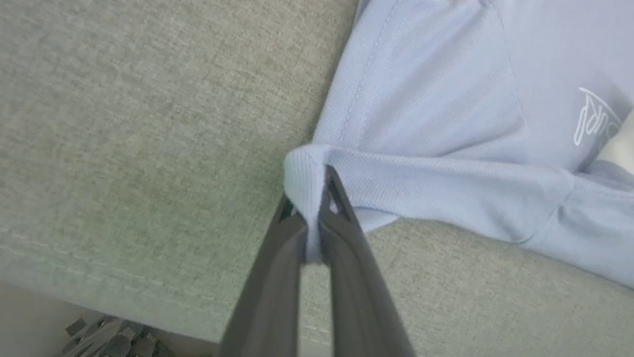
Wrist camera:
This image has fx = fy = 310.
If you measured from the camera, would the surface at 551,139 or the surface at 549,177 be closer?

the surface at 549,177

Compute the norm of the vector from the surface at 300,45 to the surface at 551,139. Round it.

~14 centimeters

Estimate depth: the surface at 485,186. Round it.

~13 centimeters

